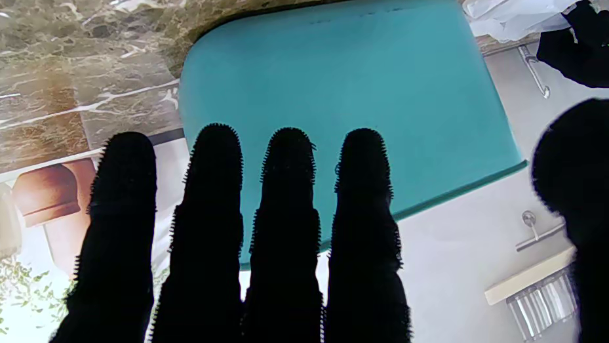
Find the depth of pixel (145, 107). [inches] 13.1 inches
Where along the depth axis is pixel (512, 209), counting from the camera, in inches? 29.0 inches
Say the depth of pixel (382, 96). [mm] 235 millimetres
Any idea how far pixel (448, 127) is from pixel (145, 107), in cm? 26.5 centimetres
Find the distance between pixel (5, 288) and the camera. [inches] 16.9 inches
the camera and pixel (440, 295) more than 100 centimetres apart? no
